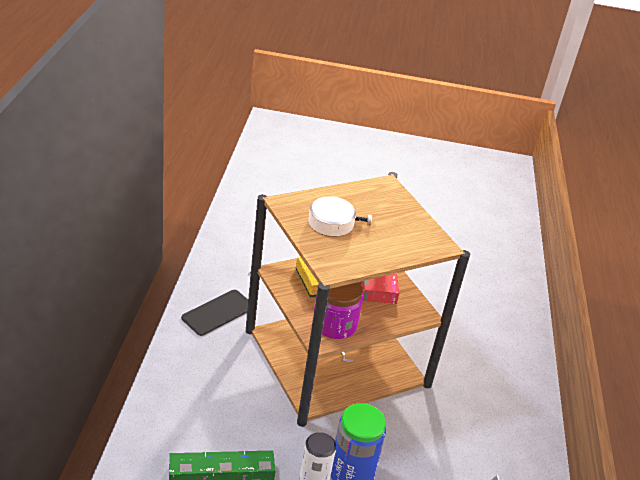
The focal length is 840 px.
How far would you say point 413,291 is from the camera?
1.709m

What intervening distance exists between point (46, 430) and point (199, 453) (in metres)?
0.754

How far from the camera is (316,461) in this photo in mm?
1428

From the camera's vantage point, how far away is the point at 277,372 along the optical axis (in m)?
1.723

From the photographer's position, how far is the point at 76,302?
214.8cm

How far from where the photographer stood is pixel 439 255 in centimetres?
152.9

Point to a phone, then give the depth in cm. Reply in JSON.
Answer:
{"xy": [216, 312], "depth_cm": 184.4}

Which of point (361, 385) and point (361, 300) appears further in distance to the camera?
point (361, 385)

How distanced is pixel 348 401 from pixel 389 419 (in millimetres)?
88

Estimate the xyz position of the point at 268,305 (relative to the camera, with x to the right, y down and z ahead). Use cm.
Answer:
(-11.6, 14.7, 189.4)

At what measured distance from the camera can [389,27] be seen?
4936 mm

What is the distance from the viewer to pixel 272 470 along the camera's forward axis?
4.916ft

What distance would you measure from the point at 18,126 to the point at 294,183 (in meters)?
0.856

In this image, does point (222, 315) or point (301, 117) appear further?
point (301, 117)

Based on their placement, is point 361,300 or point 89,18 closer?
point 361,300

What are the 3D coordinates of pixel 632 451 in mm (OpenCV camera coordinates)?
(962, 651, 2594)

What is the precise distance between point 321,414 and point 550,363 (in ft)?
1.799

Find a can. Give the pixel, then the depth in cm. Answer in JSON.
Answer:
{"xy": [332, 216], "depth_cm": 152.5}

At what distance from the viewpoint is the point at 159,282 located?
2945mm
